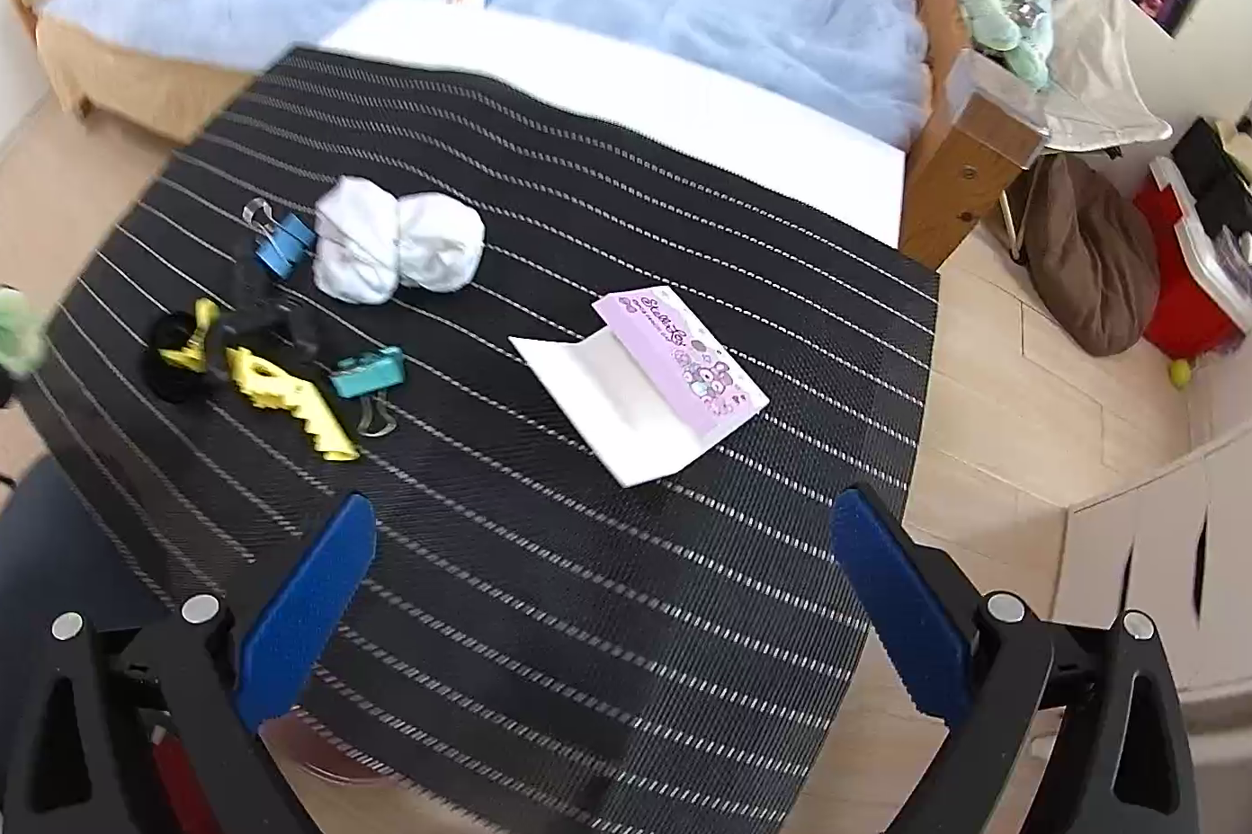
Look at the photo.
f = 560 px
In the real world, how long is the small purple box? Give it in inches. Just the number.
2.5
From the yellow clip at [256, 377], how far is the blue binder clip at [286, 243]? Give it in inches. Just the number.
2.7
